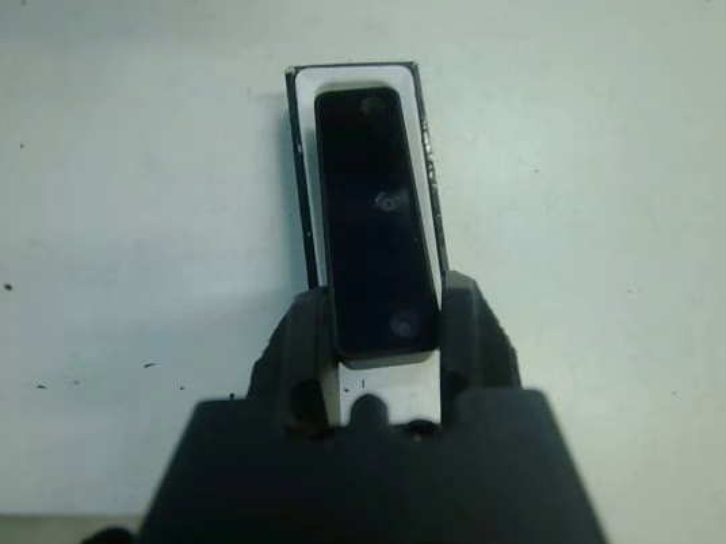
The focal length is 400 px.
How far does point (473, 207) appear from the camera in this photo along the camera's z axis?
0.17 m

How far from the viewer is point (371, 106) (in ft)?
0.46

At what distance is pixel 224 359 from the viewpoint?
5.90 inches

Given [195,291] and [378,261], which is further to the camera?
[195,291]

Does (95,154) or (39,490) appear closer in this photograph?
(39,490)

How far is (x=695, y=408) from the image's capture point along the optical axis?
6.34 inches

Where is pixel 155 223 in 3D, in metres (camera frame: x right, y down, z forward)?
(-0.079, -0.018, 0.158)

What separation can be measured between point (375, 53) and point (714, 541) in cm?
25.3

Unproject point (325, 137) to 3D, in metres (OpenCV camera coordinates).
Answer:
(-0.012, -0.044, 0.136)

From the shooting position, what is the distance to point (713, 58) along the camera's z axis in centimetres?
19.7

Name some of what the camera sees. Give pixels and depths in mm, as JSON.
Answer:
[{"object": "box", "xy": [297, 160], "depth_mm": 147}]

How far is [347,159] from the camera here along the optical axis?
13.2 cm

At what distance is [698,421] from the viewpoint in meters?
0.16

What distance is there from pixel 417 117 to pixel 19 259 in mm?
155

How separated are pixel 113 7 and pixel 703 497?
320 mm

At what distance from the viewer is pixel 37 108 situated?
16.4cm

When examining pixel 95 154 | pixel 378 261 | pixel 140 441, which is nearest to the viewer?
pixel 378 261

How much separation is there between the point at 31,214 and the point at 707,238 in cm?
28.1
